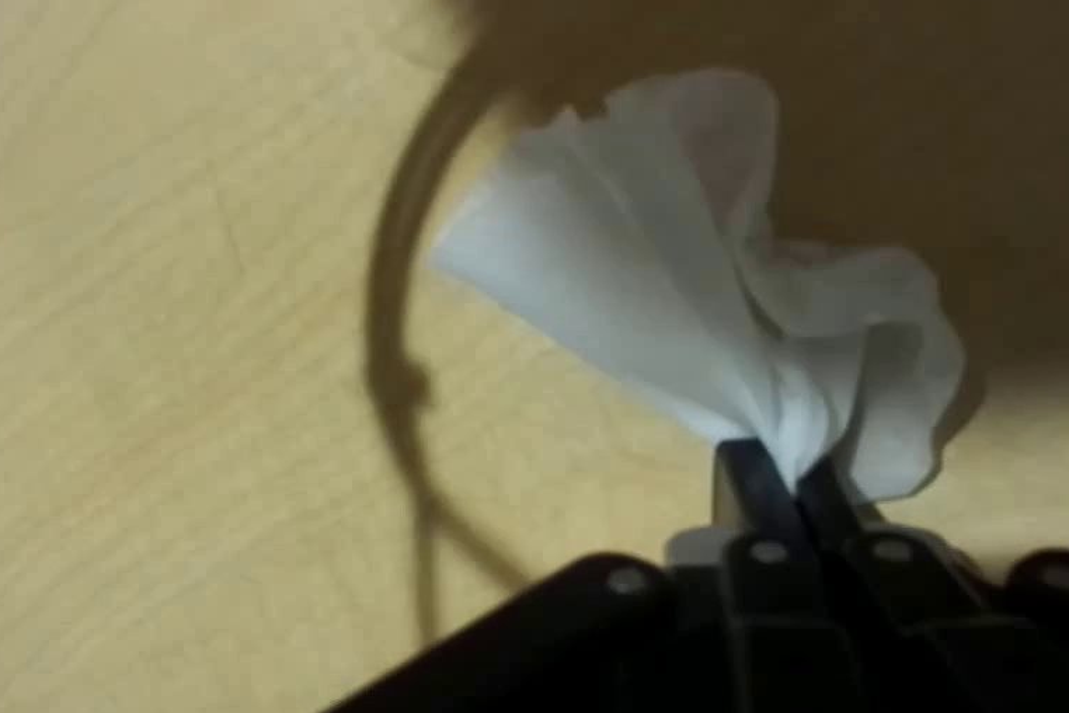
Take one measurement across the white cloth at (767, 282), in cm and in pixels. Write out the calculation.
True span ≈ 7.9 cm
Edges: (531, 129), (952, 402)
Span in the image = √((952 - 531)² + (402 - 129)²) = 502 px
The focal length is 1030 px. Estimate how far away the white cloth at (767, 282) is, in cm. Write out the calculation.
Depth = focal length × true span / span in the image = 1030 × 7.9 / 502 = 16.2 cm
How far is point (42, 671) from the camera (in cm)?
28.1
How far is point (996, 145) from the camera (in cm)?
15.6
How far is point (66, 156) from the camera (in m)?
0.26
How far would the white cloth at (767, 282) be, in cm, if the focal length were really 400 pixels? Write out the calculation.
Depth = focal length × true span / span in the image = 400 × 7.9 / 502 = 6.3 cm
